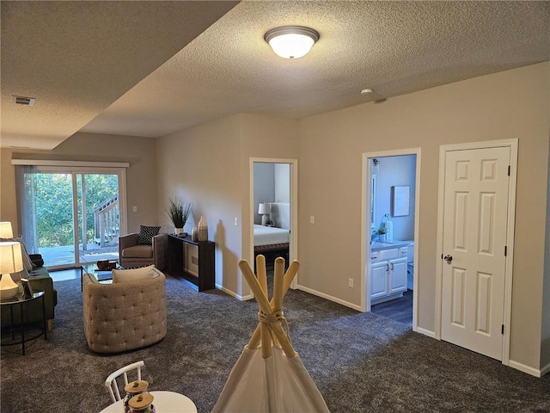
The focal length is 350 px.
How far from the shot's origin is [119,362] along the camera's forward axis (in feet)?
10.7

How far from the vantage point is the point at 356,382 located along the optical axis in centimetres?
292

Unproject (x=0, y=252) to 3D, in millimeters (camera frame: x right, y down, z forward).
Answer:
(-2515, 421, 3230)

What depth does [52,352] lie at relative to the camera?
3.48 m

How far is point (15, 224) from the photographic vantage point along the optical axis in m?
6.41

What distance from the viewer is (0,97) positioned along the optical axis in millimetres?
2529

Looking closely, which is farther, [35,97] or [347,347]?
[347,347]

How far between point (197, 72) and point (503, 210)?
302cm

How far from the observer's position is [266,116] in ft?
16.8

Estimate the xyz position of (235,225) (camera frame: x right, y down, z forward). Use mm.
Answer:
(-583, 282, 5145)

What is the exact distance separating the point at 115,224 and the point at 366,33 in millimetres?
6684

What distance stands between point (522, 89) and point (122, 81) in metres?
3.21

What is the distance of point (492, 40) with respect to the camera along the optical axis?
2496 mm

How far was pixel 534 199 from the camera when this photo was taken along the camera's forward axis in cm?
299

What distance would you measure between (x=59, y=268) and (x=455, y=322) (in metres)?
6.93

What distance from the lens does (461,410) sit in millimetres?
2553

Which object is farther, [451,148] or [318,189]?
[318,189]

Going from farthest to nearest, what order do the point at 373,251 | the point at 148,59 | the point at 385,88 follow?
the point at 373,251, the point at 385,88, the point at 148,59

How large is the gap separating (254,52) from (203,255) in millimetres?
3551

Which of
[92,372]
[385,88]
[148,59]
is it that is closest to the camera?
[148,59]

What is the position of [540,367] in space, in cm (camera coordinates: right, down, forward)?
(227, 138, 302)

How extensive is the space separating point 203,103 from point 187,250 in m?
3.24
